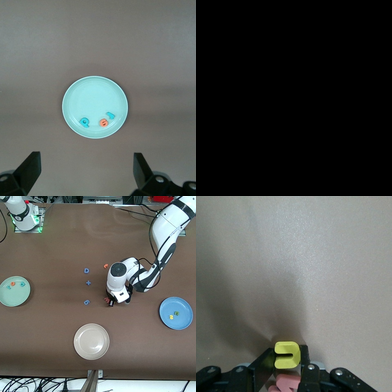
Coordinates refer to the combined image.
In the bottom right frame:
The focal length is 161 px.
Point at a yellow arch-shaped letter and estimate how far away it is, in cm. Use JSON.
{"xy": [295, 354], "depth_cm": 14.3}
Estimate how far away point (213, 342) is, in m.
0.147
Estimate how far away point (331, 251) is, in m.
0.150
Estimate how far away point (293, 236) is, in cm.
14.6
